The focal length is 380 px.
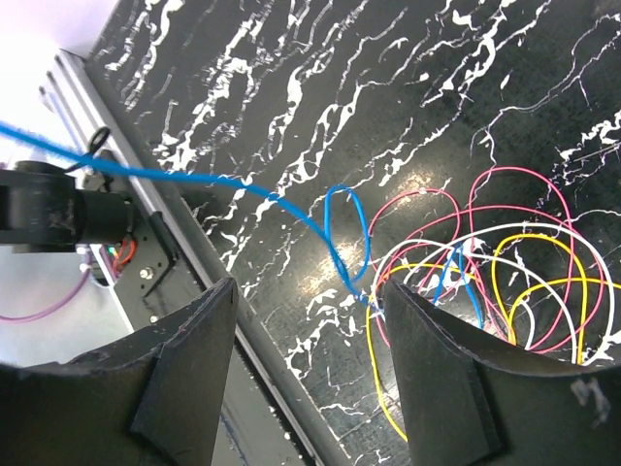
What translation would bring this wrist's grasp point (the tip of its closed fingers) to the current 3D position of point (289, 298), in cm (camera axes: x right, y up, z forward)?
(-2.1, -3.8, 20.7)

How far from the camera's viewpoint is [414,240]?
0.29 meters

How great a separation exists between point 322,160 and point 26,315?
0.56m

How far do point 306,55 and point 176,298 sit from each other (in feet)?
0.95

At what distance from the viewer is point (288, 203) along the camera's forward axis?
0.36 meters

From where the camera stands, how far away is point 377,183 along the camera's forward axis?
316 millimetres

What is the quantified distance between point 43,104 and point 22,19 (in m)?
0.12

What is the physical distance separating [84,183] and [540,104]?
0.52 metres

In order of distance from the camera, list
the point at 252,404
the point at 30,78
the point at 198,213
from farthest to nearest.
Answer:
the point at 30,78 > the point at 198,213 > the point at 252,404

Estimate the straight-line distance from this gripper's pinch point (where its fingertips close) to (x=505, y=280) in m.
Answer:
0.18

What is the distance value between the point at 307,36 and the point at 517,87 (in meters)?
0.19

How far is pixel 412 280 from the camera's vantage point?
30.0 cm

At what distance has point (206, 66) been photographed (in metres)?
0.42

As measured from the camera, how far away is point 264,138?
375 millimetres

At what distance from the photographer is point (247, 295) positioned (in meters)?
0.38

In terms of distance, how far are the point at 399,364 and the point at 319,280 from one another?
22.2 centimetres

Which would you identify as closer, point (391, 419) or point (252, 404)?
point (391, 419)

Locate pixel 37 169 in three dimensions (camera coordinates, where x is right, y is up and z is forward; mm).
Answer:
(-266, 65, 361)

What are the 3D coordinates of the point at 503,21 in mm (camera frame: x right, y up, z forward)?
(137, 156, 272)

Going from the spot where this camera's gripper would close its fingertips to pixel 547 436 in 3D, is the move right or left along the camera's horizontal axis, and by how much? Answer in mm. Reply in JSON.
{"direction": "right", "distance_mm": 34}

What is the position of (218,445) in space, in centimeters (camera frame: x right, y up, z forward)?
(-9.8, -21.4, 38.8)

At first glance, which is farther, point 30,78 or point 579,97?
point 30,78

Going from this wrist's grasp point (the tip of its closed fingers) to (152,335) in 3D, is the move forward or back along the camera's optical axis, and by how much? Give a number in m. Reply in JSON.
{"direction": "back", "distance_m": 0.060}

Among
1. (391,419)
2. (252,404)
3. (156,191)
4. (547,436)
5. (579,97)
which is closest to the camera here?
(547,436)

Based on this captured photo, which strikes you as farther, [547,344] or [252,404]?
[252,404]

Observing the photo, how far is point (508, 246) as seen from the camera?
0.27m

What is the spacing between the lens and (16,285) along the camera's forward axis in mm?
613
